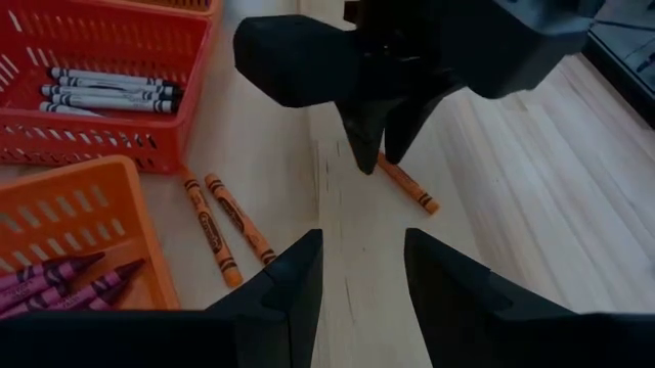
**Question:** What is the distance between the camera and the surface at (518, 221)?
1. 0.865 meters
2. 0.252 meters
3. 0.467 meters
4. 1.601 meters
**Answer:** 2. 0.252 meters

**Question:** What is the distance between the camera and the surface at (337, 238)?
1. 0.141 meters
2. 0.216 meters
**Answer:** 2. 0.216 meters

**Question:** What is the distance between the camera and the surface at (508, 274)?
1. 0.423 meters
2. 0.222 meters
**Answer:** 2. 0.222 meters

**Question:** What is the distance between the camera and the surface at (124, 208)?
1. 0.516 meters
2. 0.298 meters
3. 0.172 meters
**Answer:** 3. 0.172 meters

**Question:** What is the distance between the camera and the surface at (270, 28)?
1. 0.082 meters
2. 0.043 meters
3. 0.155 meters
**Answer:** 3. 0.155 meters

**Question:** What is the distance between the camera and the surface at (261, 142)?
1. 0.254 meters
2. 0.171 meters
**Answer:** 1. 0.254 meters

